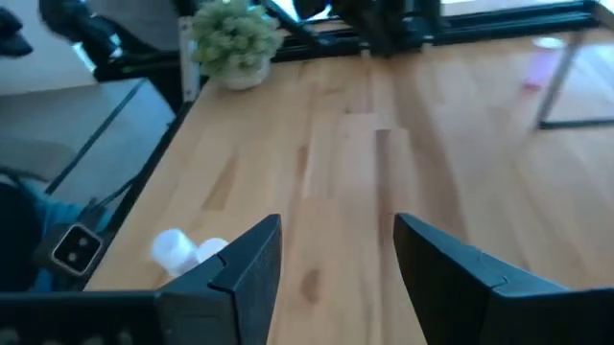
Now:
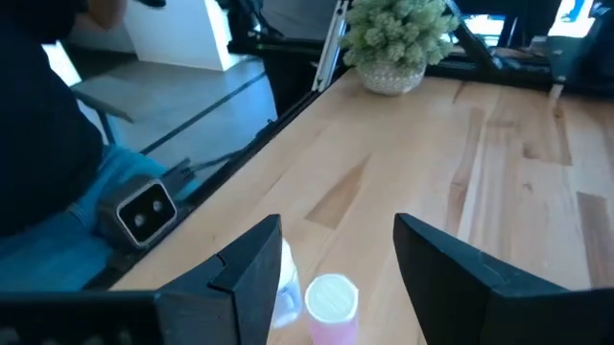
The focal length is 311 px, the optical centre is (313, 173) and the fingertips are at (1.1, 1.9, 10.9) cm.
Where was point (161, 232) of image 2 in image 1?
[95, 259]
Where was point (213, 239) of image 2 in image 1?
[141, 247]
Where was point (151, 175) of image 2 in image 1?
[67, 222]
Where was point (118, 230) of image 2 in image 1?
[58, 268]
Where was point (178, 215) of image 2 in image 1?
[104, 242]
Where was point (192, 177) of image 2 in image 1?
[104, 210]
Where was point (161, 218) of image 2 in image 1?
[90, 249]
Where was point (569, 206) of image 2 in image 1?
[370, 143]
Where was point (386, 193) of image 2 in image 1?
[255, 172]
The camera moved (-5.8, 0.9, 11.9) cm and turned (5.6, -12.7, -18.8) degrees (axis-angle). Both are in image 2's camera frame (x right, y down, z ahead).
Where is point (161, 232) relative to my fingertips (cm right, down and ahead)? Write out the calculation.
Same point in image 1: (95, 259)
Lens distortion: small, but the point shifts too little to triangulate reliably
Depth by eye ≈ 26.7 cm
Right of the camera ≈ -13.2 cm
Down from the camera ≈ 5.1 cm
Offset = (right, down, depth) - fingertips = (-13.2, 5.1, 26.7) - (1.1, 1.9, 10.9) = (-14.3, 3.2, 15.8) cm
Between the fingers? no
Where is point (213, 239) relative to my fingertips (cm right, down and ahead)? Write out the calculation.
Same point in image 1: (141, 247)
Lens distortion: small, but the point shifts too little to triangulate reliably
Depth by eye ≈ 26.8 cm
Right of the camera = (x - centre x) * depth / focal length = (213 - 313) * 26.8 / 311 = -8.6 cm
Down from the camera = (y - centre y) * depth / focal length = (239 - 173) * 26.8 / 311 = 5.7 cm
Offset = (right, down, depth) - fingertips = (-8.6, 5.7, 26.8) - (1.1, 1.9, 10.9) = (-9.7, 3.8, 15.9) cm
Between the fingers? no
